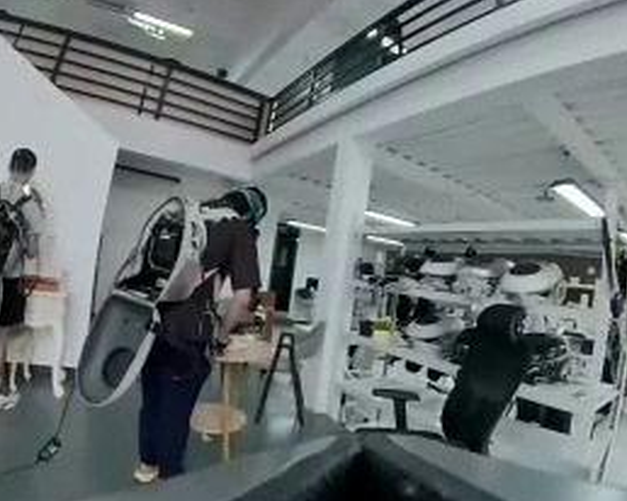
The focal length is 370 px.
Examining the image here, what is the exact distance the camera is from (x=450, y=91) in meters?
2.130

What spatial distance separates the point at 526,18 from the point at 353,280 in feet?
7.121

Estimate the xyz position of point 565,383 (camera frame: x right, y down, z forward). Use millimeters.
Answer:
(1324, 717, 1612)

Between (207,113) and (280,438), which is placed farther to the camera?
(207,113)

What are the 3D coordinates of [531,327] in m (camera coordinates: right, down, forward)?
(1.215, 0.436, 1.817)

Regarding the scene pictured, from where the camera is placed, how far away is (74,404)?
2.322 m

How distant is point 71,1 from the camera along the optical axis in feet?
18.788

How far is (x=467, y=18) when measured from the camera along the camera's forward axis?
259.8cm

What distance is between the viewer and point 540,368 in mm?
1629

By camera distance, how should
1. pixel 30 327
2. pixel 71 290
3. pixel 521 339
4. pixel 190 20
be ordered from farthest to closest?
pixel 190 20, pixel 71 290, pixel 30 327, pixel 521 339

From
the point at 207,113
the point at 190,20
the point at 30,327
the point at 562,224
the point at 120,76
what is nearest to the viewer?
the point at 562,224

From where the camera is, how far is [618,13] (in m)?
1.210

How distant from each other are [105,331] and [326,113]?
2631 mm

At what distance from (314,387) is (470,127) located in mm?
2636

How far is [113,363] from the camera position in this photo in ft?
4.684

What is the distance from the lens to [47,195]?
2.670 meters

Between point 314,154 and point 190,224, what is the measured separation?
2406mm

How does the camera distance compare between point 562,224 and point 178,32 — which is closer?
point 562,224

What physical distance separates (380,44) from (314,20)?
3.235 meters

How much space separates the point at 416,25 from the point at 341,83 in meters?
1.072

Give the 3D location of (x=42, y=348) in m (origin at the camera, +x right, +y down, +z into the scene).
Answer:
(-2.207, 0.776, 2.634)

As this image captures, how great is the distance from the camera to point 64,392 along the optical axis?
2466 mm

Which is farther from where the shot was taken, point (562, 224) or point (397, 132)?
point (397, 132)
